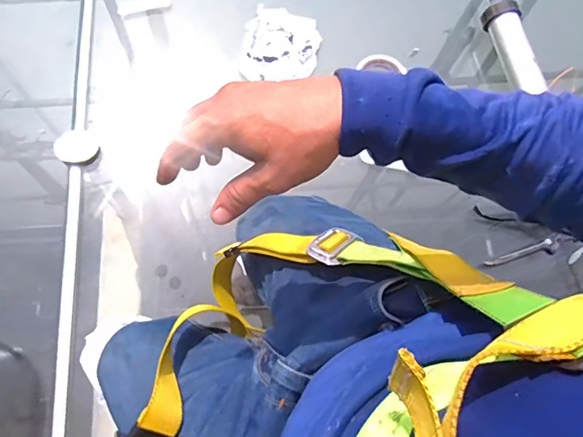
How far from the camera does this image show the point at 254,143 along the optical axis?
0.994 ft

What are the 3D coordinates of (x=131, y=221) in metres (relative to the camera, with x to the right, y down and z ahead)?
(-0.414, 0.006, 1.186)

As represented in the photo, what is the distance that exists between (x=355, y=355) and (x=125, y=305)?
79.7cm

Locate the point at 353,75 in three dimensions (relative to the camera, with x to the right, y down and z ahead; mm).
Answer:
(38, -91, 306)

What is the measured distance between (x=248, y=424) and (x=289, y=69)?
0.646 meters

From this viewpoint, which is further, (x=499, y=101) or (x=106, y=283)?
(x=106, y=283)

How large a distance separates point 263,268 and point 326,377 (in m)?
0.230

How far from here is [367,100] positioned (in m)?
0.291

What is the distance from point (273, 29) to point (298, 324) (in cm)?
62.9

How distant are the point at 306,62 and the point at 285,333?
576 mm

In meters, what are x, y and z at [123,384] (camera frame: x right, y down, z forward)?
(-0.213, 0.208, 0.590)

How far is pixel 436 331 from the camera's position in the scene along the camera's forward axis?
41.7 centimetres

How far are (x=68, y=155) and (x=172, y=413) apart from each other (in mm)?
533

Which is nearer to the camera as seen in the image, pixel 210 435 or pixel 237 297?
pixel 210 435

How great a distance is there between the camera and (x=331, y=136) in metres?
0.297

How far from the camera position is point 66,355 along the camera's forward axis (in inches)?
29.44

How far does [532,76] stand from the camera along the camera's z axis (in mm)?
894

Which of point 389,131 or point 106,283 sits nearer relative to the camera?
point 389,131

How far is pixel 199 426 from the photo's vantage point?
0.514 meters

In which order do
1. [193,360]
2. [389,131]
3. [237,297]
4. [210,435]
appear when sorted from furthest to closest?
[237,297] → [193,360] → [210,435] → [389,131]

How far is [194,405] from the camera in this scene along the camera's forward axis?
530mm

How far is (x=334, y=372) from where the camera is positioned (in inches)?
16.89

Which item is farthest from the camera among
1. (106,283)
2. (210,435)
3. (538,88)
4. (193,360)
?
(106,283)
